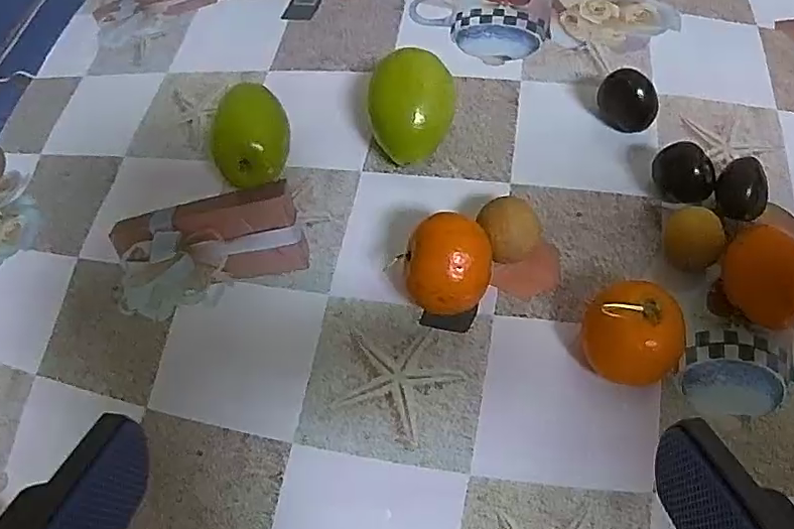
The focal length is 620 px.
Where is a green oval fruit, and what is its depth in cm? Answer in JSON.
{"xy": [411, 85], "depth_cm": 25.8}
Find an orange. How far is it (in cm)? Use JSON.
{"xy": [635, 331], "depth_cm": 19.3}
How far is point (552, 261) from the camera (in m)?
0.24
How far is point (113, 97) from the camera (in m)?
0.34
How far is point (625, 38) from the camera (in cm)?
29.8
